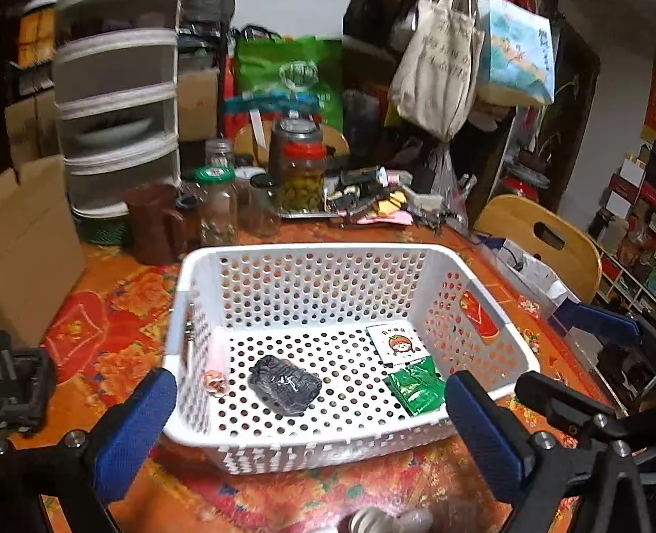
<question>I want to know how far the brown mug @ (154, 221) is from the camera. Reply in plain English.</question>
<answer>The photo places the brown mug @ (154, 221) at a depth of 43.0 centimeters.</answer>
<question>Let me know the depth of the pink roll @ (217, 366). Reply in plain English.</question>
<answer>The camera sees the pink roll @ (217, 366) at a depth of 29.5 centimeters.</answer>
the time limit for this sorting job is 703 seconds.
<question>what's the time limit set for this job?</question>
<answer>the time limit is 703 seconds.</answer>
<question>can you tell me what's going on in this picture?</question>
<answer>two black and blue robot grippers are on either side of a white perforated basket holding a few small packets, on a table with a bright orange floral cover and a cluttered room behind.</answer>
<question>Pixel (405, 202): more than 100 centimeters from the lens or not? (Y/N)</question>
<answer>N</answer>
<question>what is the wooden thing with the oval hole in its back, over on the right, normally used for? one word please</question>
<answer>sitting</answer>
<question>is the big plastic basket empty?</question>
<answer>no, it has items in it</answer>
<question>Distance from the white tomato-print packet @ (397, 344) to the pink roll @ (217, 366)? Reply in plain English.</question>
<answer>The actual distance between the pink roll @ (217, 366) and the white tomato-print packet @ (397, 344) is close to 21.8 centimeters.</answer>
